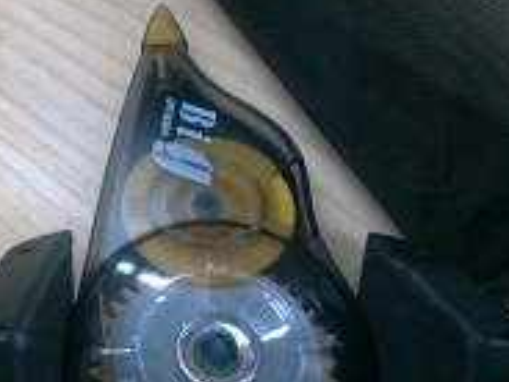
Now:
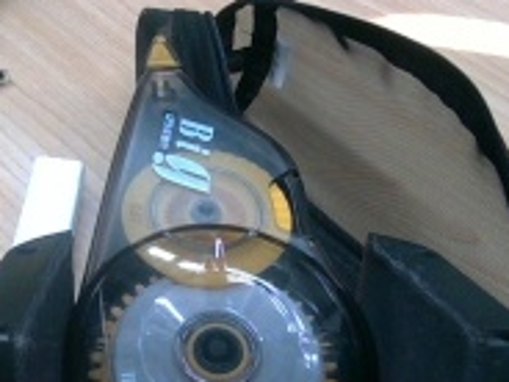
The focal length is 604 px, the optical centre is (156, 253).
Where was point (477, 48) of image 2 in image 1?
out of view
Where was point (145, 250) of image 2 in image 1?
moved
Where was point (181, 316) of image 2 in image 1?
moved
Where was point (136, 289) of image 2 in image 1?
moved
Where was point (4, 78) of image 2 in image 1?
out of view
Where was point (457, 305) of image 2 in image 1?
on the gripper
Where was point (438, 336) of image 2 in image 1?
on the gripper
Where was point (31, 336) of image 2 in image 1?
on the gripper
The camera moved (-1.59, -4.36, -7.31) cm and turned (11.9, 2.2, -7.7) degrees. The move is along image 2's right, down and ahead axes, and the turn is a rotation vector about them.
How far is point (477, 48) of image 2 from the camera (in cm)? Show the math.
Match in image 1: out of view, so can't triangulate
Depth by eye ≈ 36.3 cm
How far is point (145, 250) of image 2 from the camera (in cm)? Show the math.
Match in image 1: it moved, so can't triangulate
Depth by eye ≈ 9.4 cm
